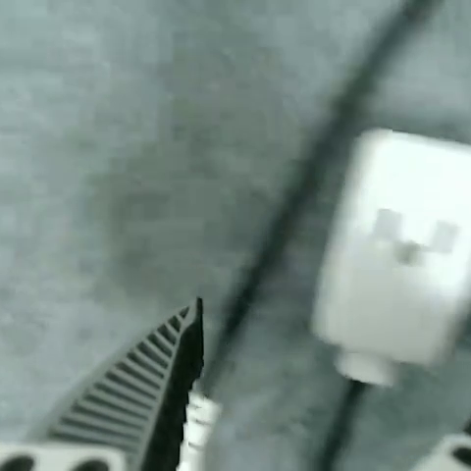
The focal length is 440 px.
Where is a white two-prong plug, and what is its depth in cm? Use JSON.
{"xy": [420, 220], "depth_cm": 10.0}
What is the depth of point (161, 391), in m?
0.088
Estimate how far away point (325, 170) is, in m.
0.120
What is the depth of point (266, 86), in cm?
12.2
